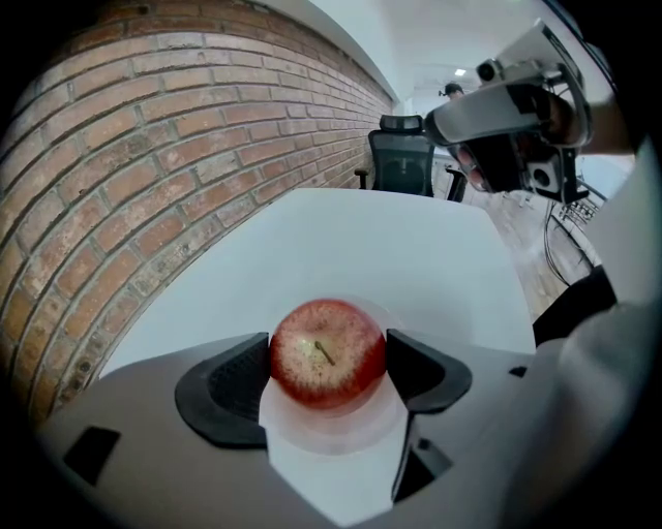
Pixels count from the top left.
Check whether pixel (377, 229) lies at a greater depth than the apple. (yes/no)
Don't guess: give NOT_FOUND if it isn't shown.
Yes.
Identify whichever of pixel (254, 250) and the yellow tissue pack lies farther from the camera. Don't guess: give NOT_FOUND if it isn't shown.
NOT_FOUND
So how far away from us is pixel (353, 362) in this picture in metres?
Approx. 0.064 m.
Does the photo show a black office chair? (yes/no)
Yes.
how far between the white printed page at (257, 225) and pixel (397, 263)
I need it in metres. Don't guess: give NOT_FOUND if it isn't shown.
NOT_FOUND
